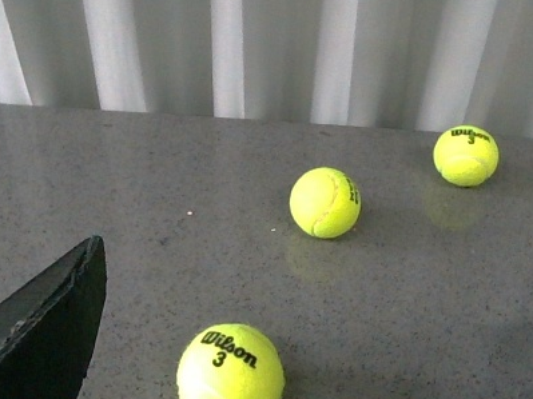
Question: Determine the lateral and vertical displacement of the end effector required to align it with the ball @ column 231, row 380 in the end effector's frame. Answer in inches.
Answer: Left by 1.2 in, then down by 8.2 in.

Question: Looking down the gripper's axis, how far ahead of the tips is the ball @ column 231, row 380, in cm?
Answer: 12.6 cm.

